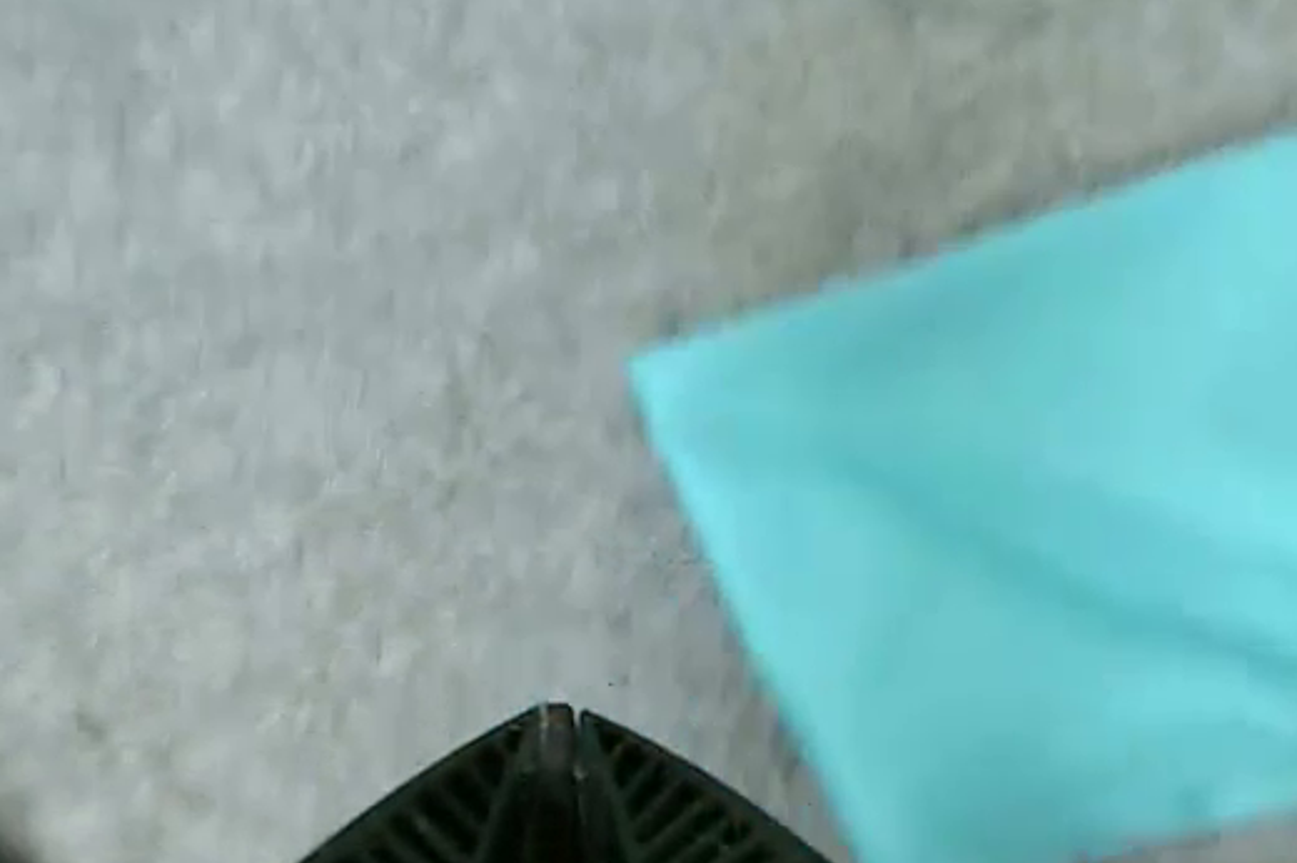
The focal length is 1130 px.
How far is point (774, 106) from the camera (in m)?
0.274
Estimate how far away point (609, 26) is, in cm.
27.7
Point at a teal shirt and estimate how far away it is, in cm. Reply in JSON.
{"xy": [1096, 492], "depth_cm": 25.0}
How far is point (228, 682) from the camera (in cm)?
26.8
